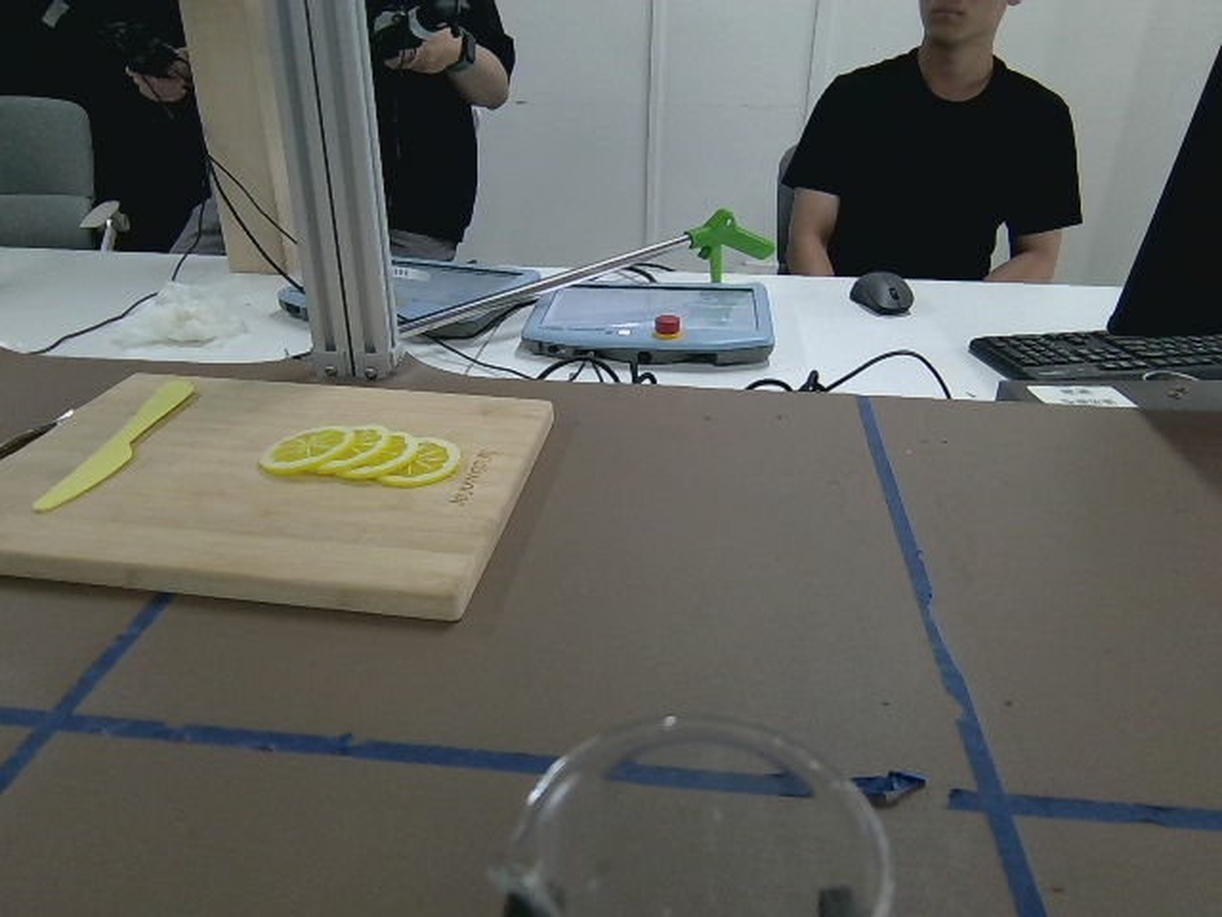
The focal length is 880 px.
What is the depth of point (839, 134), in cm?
163.2
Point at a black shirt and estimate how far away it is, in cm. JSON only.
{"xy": [927, 172], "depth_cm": 159.4}
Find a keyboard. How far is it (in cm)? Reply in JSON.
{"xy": [1062, 354], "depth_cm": 101.1}
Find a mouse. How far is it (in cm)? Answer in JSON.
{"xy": [881, 291], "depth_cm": 120.2}
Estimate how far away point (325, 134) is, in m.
0.616
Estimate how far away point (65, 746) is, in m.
0.369
